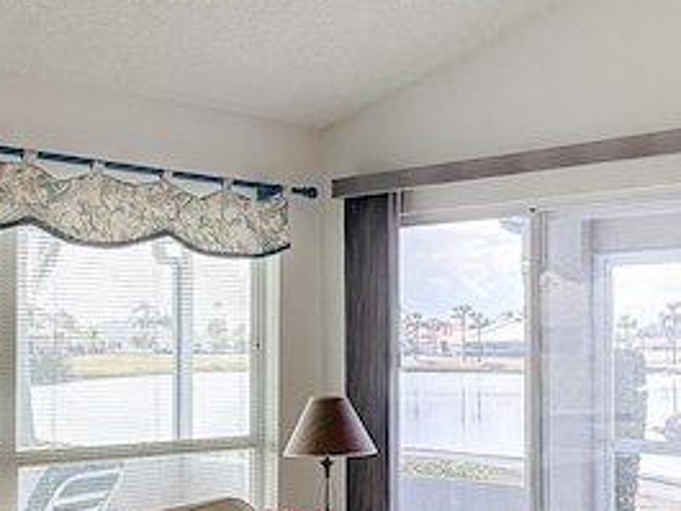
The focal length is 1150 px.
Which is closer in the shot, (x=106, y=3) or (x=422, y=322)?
(x=106, y=3)

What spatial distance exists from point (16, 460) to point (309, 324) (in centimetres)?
176

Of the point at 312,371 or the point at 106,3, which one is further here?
the point at 312,371

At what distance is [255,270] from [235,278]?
136 millimetres

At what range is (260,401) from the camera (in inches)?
229

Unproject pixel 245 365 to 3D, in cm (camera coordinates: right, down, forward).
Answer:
(-48, 56, 578)

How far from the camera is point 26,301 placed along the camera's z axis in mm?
4905

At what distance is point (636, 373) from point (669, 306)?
1.02 ft

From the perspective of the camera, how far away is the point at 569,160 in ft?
15.9

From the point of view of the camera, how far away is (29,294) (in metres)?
4.91

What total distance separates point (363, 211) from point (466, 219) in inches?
23.4

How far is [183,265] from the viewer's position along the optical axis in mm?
5514

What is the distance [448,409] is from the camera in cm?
543

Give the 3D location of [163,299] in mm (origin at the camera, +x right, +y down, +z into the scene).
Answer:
(-837, 210, 5424)

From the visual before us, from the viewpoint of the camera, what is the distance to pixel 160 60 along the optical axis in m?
5.02

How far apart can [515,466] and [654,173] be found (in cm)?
145

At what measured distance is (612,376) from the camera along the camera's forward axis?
4.82m

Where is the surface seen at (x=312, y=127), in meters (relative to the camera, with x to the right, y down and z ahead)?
(-0.15, -0.66, 6.02)

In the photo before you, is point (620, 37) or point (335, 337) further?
point (335, 337)

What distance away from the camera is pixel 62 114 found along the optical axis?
5.04 m

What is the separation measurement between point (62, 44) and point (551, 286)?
230 cm
